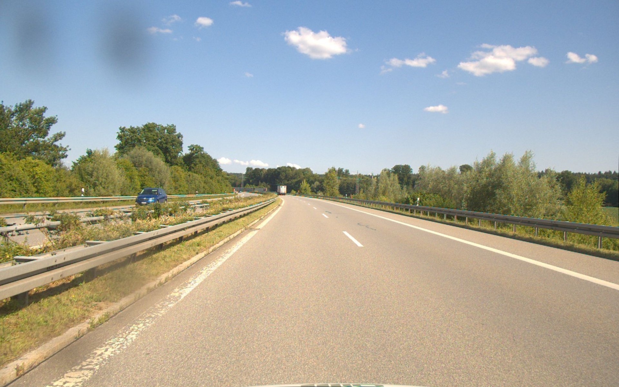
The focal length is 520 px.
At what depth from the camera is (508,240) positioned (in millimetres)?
17195

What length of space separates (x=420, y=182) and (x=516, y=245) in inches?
1689

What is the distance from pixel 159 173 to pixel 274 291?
68400 millimetres

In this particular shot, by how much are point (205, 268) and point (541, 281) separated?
638cm

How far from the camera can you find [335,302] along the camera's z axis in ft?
24.2

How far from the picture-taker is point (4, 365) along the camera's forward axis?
431 centimetres

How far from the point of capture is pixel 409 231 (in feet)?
70.1

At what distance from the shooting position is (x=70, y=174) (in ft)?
160

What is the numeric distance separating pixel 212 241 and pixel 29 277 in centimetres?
914

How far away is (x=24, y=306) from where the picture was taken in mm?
5929

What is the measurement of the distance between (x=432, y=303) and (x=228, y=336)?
121 inches

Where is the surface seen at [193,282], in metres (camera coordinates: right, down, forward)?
(-2.06, 1.50, 8.89)

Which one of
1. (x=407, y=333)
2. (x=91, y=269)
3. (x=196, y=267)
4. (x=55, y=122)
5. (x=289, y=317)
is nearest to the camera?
(x=407, y=333)

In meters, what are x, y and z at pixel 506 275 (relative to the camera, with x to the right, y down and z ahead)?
(3.67, 1.55, 9.95)

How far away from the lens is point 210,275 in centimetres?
962

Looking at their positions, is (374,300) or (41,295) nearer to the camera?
(41,295)

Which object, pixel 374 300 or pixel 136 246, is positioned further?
pixel 136 246

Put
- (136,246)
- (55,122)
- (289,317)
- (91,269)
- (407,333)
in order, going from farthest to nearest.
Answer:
(55,122) → (136,246) → (91,269) → (289,317) → (407,333)

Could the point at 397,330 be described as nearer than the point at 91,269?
Yes

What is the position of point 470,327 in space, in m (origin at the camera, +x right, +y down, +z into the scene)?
(1.81, 1.51, 6.04)

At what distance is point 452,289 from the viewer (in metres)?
8.42

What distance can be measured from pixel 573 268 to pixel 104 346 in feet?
30.7

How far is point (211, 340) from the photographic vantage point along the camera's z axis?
5.45m
